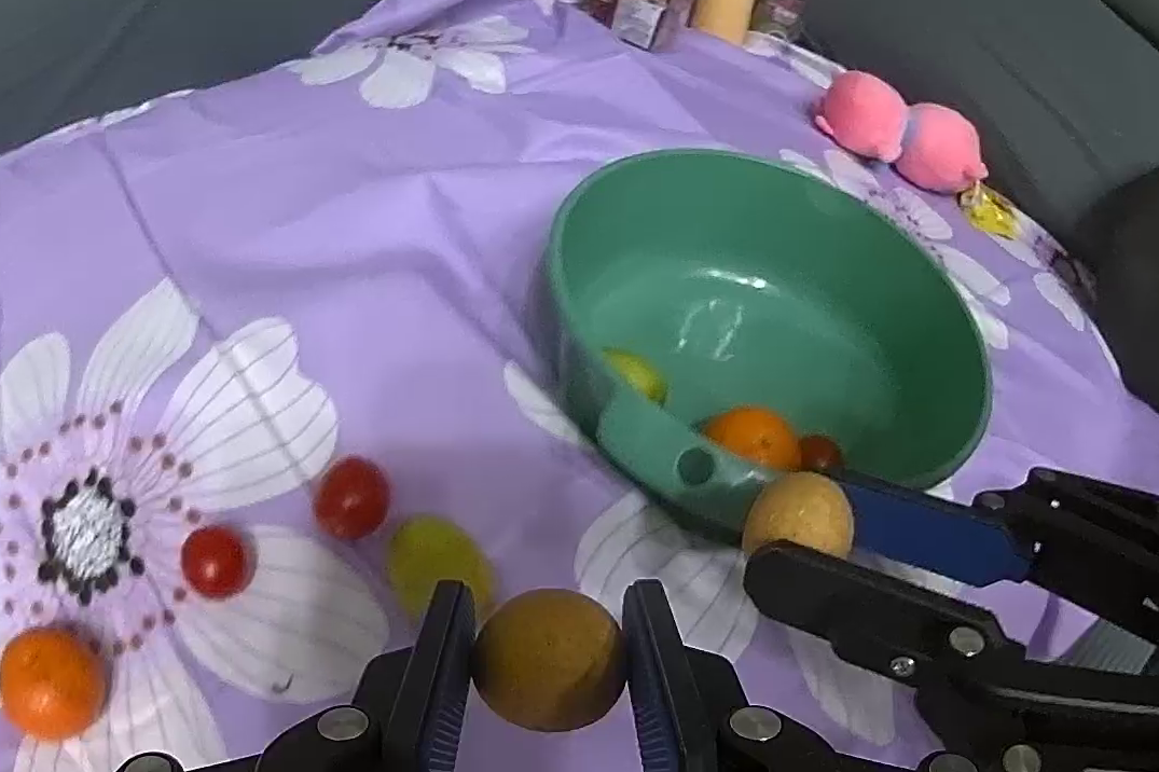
- What width must the gripper clear to close on the dark red tomato near [350, 504]? Reply in plain English.
- I'd estimate 0.028m.
